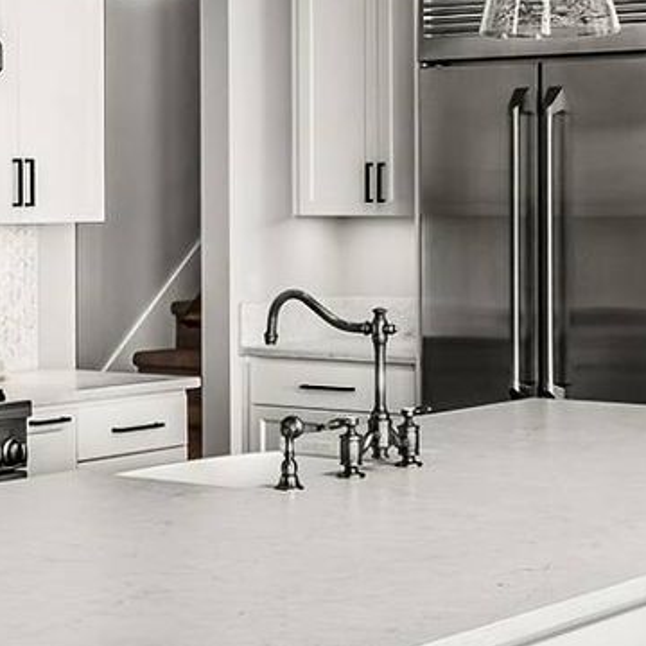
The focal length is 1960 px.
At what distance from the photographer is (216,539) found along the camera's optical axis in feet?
9.18

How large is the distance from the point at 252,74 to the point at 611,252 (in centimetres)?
161

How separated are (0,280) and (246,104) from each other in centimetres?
111

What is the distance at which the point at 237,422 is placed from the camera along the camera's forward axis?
21.6ft

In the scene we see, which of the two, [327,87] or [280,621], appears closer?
[280,621]

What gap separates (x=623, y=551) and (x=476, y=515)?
0.37 meters

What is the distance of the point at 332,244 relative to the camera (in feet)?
22.9

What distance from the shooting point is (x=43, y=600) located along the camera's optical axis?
2350 mm

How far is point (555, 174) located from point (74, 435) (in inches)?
62.4

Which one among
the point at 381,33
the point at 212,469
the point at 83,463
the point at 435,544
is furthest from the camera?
the point at 381,33

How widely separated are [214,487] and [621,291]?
2.60m

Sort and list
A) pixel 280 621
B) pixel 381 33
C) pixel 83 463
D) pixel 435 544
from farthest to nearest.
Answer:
pixel 381 33, pixel 83 463, pixel 435 544, pixel 280 621

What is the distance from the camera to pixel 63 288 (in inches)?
248

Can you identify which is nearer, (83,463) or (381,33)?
(83,463)

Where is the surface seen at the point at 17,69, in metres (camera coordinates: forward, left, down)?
(5.65, 0.87, -0.72)

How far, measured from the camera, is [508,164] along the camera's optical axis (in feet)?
19.1

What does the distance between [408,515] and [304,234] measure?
396cm

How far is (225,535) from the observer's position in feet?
9.27

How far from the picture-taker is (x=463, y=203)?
5.96 meters

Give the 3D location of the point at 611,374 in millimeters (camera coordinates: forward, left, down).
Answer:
(5694, -841, 149)

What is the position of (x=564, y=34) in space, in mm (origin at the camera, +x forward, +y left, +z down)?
(3196, -393, -469)

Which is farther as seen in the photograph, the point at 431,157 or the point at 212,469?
the point at 431,157

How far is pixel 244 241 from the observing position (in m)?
6.63
